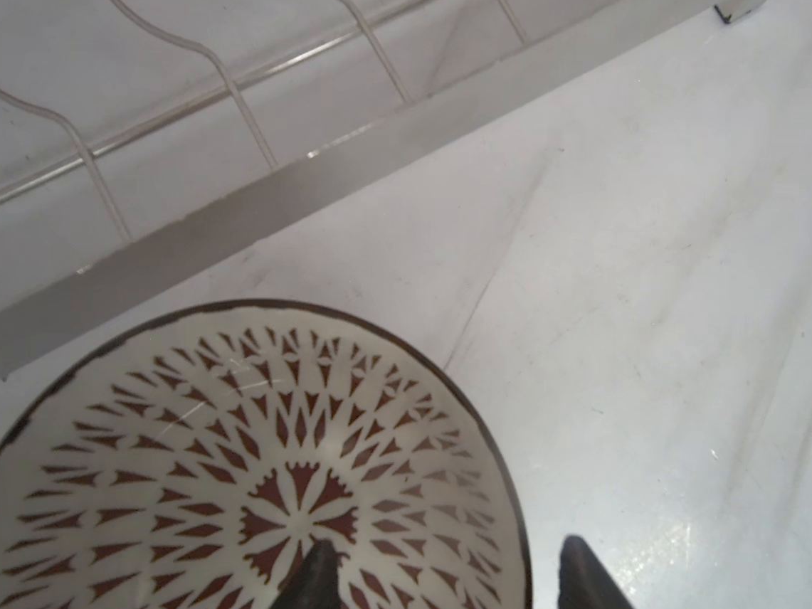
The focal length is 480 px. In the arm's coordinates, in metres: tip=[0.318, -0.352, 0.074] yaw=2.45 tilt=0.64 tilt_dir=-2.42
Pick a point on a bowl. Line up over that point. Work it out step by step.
Bowl: pixel (218, 521)
Spot straight below the gripper: (430, 495)
Offset right in the image ~ -0.060 m
Offset up in the image ~ -0.003 m
Image right, in the arm's axes = (cos(yaw), sin(yaw)) = (cos(2.45), sin(2.45)) = (-0.770, 0.638)
Image up, in the arm's axes = (-sin(yaw), cos(yaw)) = (-0.638, -0.770)
Move = offset right * image right + offset up * image up = -0.060 * (-0.770, 0.638) + (-0.003) * (-0.638, -0.770) = (0.048, -0.036) m
Target = tip + move = (0.318, -0.352) + (0.048, -0.036) = (0.366, -0.388) m
Length of the move = sqrt(0.048**2 + (-0.036)**2) = 0.060 m
Lined up before moving (within 0.02 m)? 0.060 >= 0.02, so no
